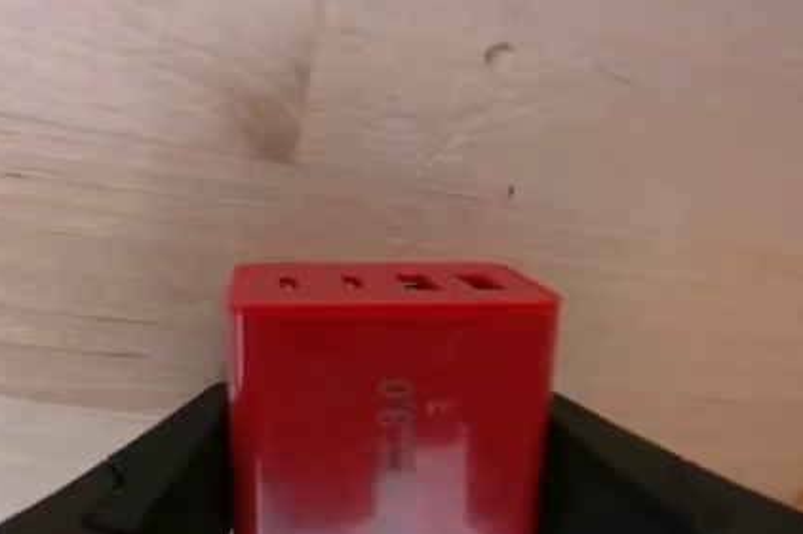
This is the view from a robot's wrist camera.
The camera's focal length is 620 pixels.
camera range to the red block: 8.1 centimeters
